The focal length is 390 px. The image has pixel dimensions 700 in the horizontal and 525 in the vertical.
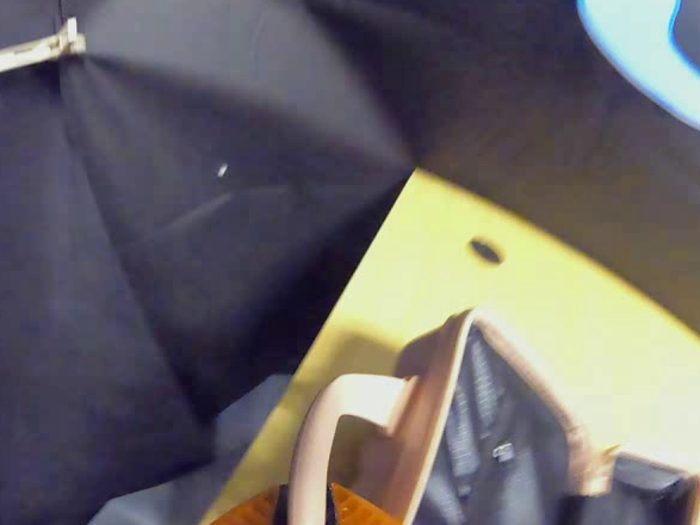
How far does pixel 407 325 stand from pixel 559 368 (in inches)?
8.09

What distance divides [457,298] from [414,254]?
0.275 feet

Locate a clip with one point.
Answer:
(32, 53)

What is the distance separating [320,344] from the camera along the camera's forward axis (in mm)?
355

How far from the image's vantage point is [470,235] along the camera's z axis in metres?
0.530

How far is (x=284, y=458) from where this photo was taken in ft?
0.856

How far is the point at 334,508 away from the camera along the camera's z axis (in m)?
0.096

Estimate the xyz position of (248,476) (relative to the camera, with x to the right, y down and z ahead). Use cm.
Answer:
(-7.5, 18.6, 24.3)

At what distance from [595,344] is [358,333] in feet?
1.123

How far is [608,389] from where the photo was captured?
39.1cm

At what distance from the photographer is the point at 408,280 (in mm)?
441

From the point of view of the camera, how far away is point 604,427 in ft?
1.150

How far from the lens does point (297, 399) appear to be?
12.13 inches

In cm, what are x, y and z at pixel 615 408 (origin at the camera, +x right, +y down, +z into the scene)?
(35.6, 19.4, 37.4)

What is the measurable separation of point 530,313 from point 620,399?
0.635 ft
